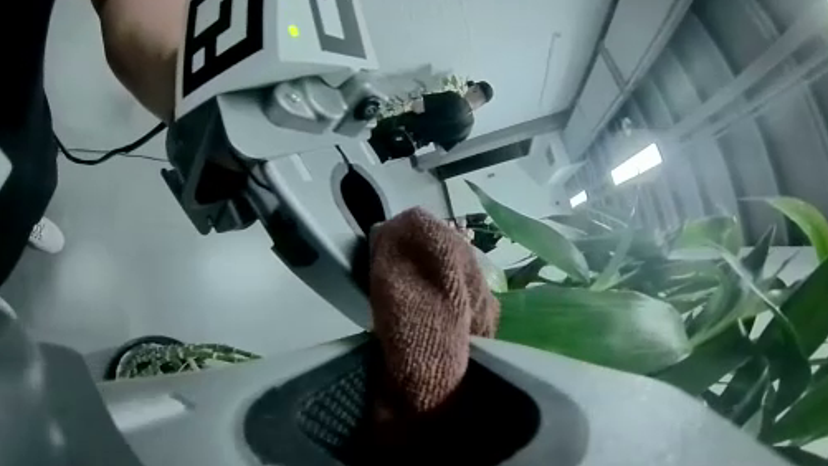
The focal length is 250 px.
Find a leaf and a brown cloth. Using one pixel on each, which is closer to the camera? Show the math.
Leaf: at (539, 237), depth ≈ 28.9 cm
Brown cloth: at (432, 301), depth ≈ 7.9 cm
Compare the depths: 7.9 < 28.9
Answer: brown cloth
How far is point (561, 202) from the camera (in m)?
4.492
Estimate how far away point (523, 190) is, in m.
4.749
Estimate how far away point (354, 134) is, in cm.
14.1
